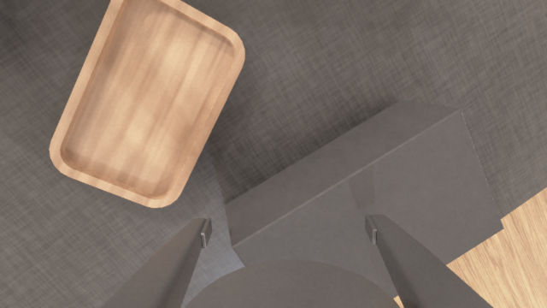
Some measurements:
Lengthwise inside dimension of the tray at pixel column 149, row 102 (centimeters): 9.4
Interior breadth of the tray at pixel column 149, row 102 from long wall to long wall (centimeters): 5.8
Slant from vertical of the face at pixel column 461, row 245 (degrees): 90
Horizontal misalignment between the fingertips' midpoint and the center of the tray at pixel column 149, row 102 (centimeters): 8.2
